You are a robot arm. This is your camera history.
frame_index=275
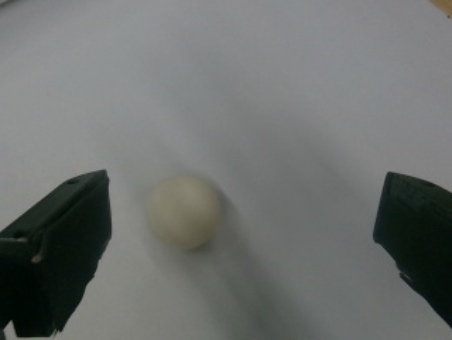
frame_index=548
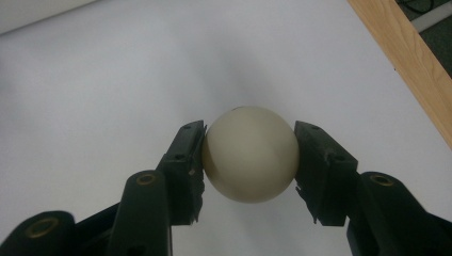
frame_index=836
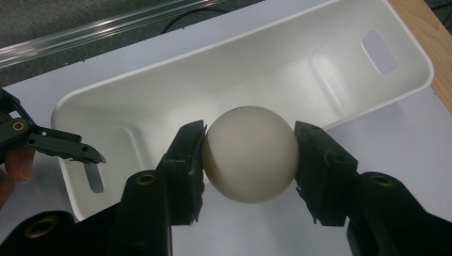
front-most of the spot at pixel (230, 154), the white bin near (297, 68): spot at pixel (230, 154)
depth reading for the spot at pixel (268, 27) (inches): 7.3
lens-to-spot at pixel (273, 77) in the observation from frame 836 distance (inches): 10.8
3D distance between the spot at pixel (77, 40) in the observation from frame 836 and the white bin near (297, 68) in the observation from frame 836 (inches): 47.4
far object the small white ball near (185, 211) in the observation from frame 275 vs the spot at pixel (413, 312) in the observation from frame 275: spot at pixel (413, 312) in the observation from frame 275
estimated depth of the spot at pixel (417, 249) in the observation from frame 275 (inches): 3.0
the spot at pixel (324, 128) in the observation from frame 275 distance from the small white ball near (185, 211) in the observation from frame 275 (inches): 4.6
